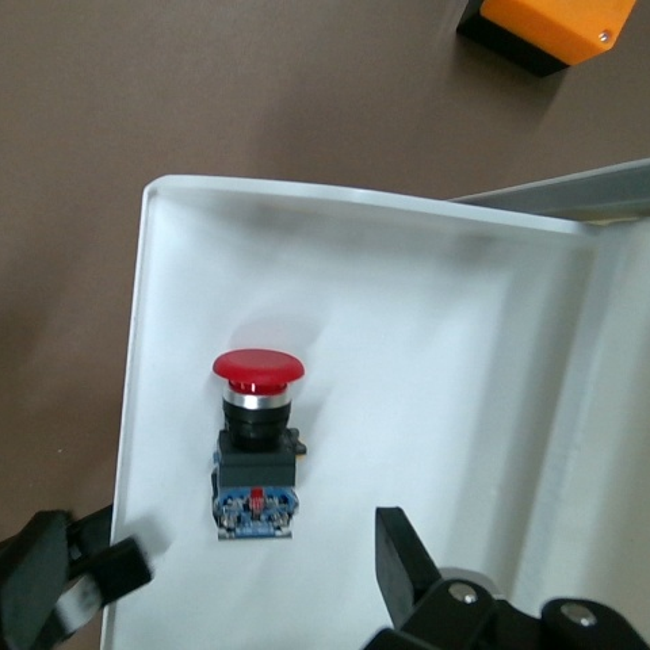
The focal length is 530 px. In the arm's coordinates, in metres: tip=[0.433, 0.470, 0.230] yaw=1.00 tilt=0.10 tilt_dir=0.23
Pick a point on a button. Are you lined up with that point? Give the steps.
Button: pixel (256, 440)
Spot straight below the gripper: (216, 416)
Offset right in the image ≈ 0.017 m
Offset up in the image ≈ -0.002 m
Image right, in the arm's axes = (cos(yaw), sin(yaw)) = (cos(1.00), sin(1.00)) = (0.540, 0.841)
Image up, in the arm's axes = (-sin(yaw), cos(yaw)) = (-0.841, 0.540)
Move = offset right × image right + offset up × image up = 0.017 × (0.540, 0.841) + (-0.002) × (-0.841, 0.540) = (0.011, 0.013) m
Target = tip + move = (0.433, 0.470) + (0.011, 0.013) = (0.444, 0.483) m
Distance to move = √(0.011² + 0.013²) = 0.017 m
Lined up (within 0.02 m)? 0.017 < 0.02, so yes
